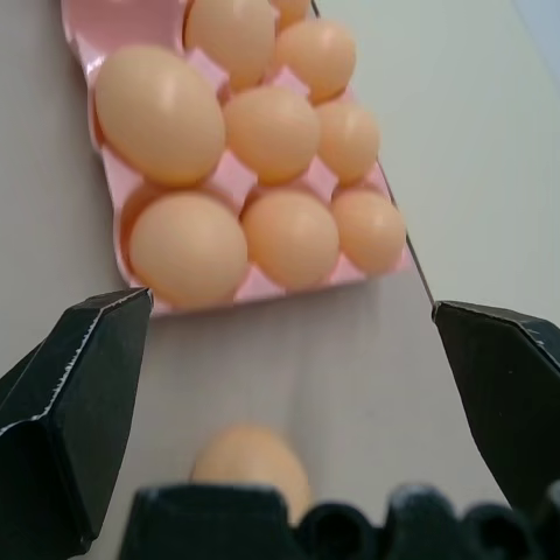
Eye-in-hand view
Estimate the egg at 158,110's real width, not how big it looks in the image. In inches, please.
1.9in

